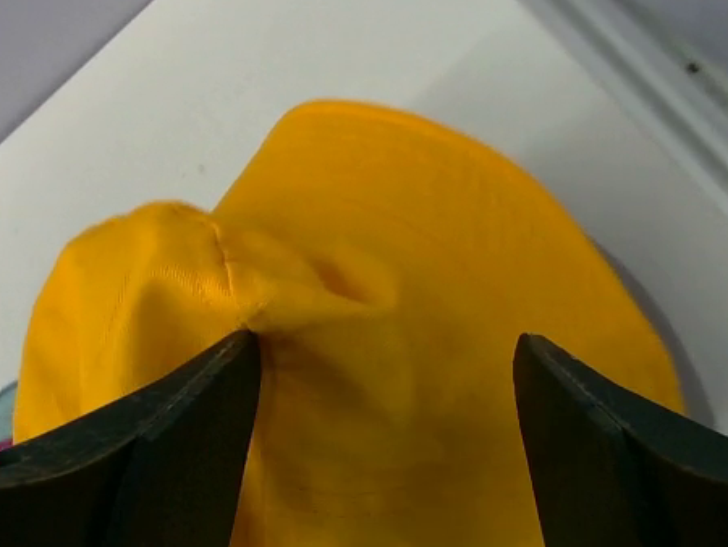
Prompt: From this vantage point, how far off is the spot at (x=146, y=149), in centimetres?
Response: 52.5 centimetres

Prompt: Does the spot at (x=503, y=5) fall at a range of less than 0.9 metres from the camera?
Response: yes

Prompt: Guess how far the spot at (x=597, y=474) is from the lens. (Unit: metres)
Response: 0.089 metres

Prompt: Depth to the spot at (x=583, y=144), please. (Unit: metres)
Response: 0.388 metres

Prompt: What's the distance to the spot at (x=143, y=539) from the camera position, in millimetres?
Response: 84 millimetres

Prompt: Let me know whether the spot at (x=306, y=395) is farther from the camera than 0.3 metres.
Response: no

